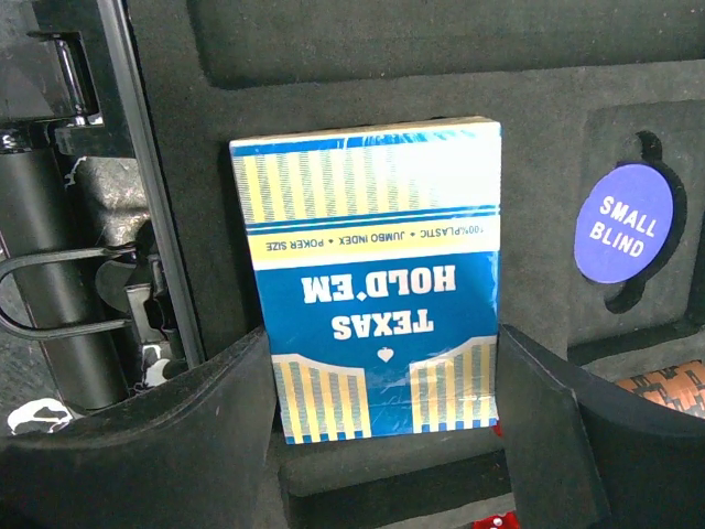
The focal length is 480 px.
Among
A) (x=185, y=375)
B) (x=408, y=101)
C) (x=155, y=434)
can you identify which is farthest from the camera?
(x=408, y=101)

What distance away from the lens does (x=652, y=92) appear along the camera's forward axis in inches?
5.48

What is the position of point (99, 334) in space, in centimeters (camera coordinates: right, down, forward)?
(-8.4, 2.3, 16.6)

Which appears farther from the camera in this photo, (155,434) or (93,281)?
(93,281)

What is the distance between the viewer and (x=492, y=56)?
5.83 inches

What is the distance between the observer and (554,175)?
0.142 meters

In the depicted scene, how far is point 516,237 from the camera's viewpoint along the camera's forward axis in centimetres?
14.6

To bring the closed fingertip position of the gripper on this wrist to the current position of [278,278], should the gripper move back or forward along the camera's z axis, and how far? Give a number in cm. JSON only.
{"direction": "back", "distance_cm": 2.4}

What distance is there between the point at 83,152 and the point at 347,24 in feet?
0.257

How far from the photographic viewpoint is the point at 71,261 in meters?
0.155

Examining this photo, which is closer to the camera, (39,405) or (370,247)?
(370,247)

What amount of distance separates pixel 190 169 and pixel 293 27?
0.051 m

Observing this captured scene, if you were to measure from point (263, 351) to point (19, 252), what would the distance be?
86mm

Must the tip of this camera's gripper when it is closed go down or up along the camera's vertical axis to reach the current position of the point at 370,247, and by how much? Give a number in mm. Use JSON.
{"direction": "up", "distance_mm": 25}

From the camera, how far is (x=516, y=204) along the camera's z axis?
142 millimetres

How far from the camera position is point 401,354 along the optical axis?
13.3 cm

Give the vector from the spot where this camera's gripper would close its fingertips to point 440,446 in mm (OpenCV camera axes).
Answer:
(26, 56, 48)

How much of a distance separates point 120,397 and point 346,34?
0.143m

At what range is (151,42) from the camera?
0.113m

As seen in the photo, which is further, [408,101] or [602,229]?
[602,229]

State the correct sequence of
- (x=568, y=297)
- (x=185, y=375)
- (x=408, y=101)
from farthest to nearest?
(x=568, y=297), (x=408, y=101), (x=185, y=375)

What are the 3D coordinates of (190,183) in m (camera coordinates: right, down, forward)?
(-0.040, -0.020, 0.124)

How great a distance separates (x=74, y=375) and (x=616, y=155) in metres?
0.201

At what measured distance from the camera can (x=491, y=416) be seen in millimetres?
141

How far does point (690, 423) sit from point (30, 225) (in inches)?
6.73

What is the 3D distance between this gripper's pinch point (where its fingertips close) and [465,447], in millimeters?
86

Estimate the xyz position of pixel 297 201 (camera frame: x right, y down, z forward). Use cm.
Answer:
(-1.3, -1.5, 11.9)
